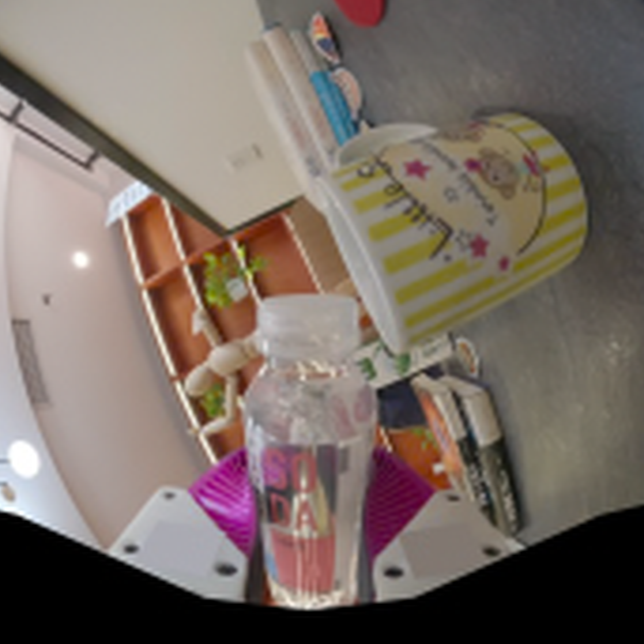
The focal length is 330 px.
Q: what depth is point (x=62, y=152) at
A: ~65.0 inches
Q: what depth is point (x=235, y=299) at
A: ~89.7 inches
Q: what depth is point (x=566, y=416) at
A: ~6.2 inches
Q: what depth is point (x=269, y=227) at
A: ~94.7 inches
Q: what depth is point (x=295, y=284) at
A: ~96.8 inches
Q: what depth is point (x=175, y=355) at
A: ~97.5 inches
